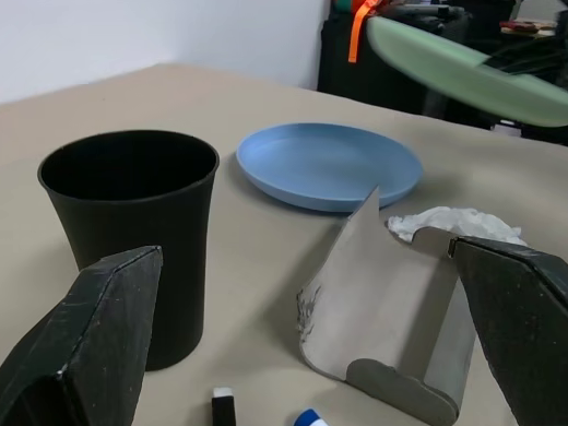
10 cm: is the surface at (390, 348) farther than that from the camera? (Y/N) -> Y
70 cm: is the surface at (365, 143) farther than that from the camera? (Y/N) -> N
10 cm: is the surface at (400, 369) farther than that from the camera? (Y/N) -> Y
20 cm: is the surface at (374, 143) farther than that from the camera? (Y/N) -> Y
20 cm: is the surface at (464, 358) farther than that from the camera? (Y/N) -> Y
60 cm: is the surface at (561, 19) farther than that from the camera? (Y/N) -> N
